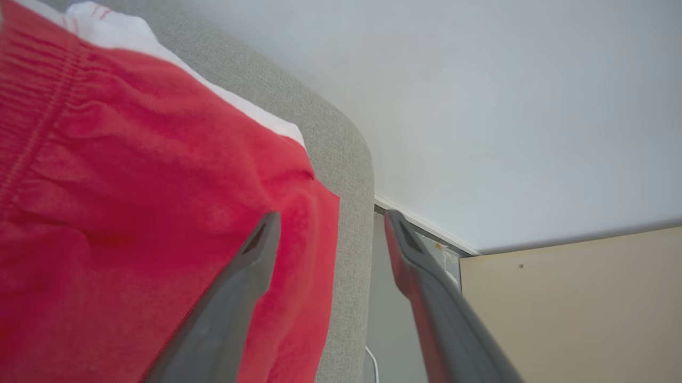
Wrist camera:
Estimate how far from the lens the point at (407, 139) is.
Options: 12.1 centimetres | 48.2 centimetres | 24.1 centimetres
48.2 centimetres
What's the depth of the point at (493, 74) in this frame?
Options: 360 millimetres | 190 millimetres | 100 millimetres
360 millimetres
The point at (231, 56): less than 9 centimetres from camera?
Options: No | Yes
No
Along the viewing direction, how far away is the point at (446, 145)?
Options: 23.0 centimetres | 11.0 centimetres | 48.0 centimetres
48.0 centimetres
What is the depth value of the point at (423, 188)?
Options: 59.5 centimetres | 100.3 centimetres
59.5 centimetres
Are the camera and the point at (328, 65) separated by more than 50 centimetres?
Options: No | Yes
No
